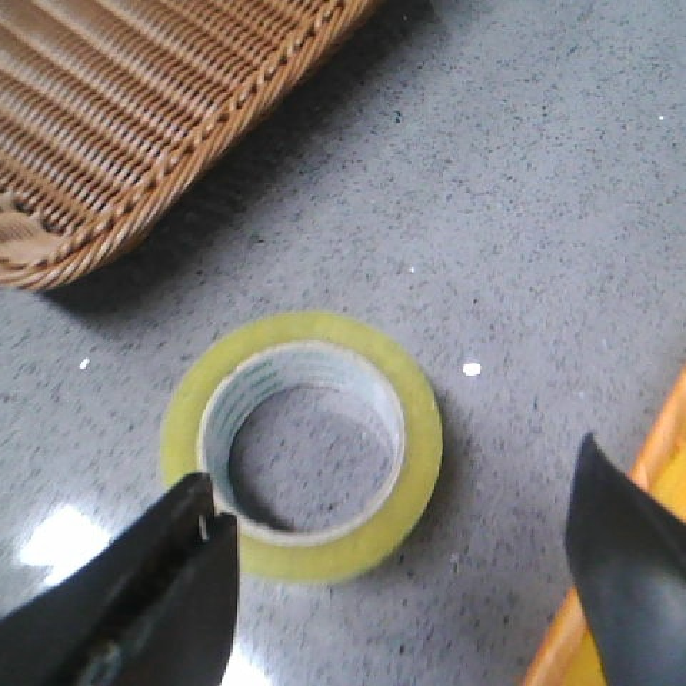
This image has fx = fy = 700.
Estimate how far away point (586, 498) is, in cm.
10.5
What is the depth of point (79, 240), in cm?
28.6
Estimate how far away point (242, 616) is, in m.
0.296
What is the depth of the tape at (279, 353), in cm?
28.3
